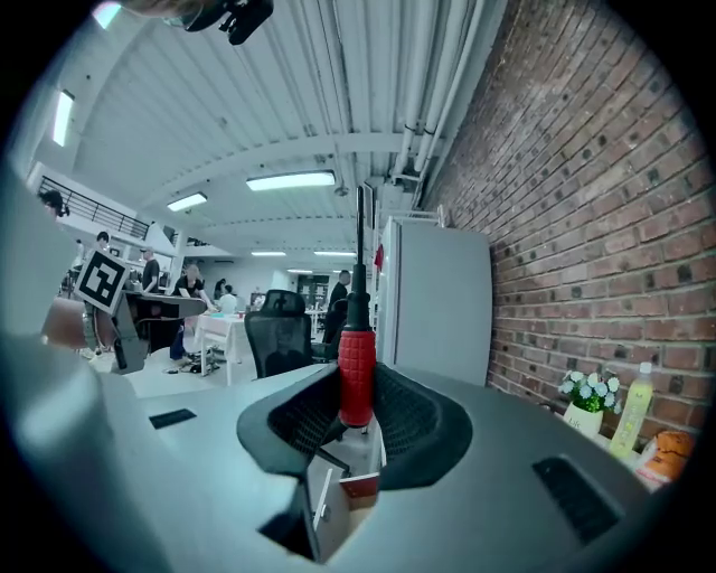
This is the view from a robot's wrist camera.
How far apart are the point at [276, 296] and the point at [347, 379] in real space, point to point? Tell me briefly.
Going straight from the point at [276, 296] to the point at [347, 379] covers 1.1m.
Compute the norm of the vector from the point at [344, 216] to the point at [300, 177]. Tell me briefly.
As the crow flies, the point at [344, 216] to the point at [300, 177] is 1.6m.
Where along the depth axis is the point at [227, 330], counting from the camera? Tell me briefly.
The depth of the point at [227, 330] is 1.5m.
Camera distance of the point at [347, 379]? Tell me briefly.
The distance from the camera to the point at [347, 379] is 0.1m.
